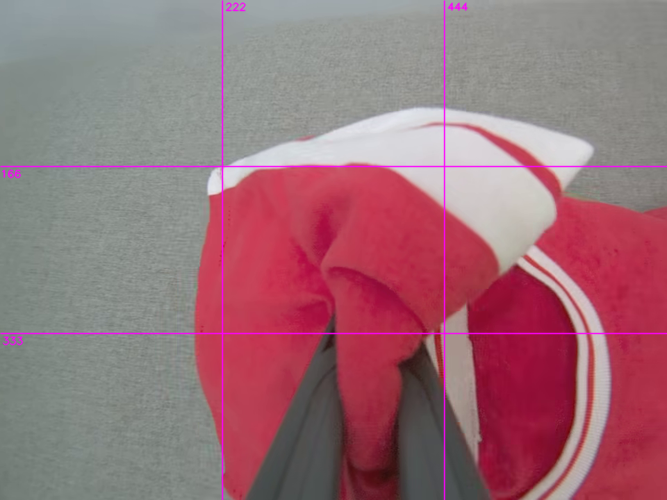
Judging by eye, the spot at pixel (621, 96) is 190 mm from the camera.
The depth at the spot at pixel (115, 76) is 300 mm.
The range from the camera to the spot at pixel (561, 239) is 134 mm.
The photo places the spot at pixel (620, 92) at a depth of 192 mm.
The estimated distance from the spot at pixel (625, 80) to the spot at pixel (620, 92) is 12 mm.
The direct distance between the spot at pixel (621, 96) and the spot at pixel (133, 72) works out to 363 mm.
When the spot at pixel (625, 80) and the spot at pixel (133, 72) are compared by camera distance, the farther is the spot at pixel (133, 72).
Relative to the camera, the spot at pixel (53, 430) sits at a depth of 209 mm.
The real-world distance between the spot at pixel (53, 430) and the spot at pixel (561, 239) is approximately 287 mm.
